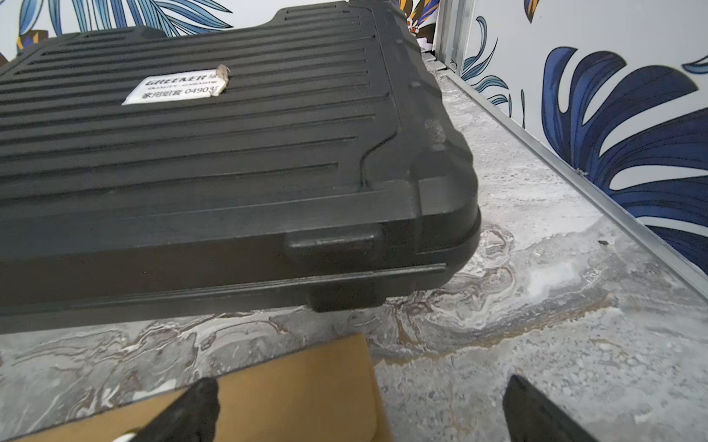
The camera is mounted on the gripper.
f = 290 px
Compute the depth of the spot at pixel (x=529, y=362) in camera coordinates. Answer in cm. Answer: 14.7 cm
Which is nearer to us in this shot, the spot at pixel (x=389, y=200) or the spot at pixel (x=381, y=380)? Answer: the spot at pixel (x=389, y=200)
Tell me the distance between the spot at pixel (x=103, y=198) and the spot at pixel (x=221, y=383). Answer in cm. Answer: 10.5 cm
